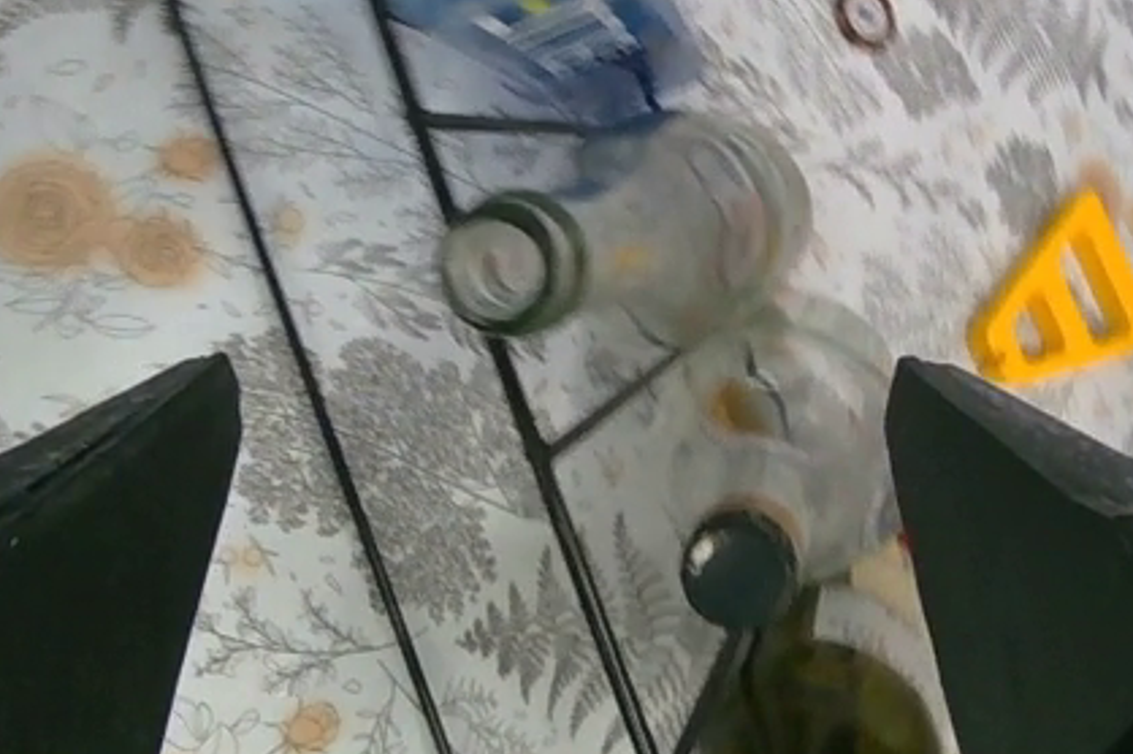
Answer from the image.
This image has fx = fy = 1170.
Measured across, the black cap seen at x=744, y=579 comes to 2.8 cm.
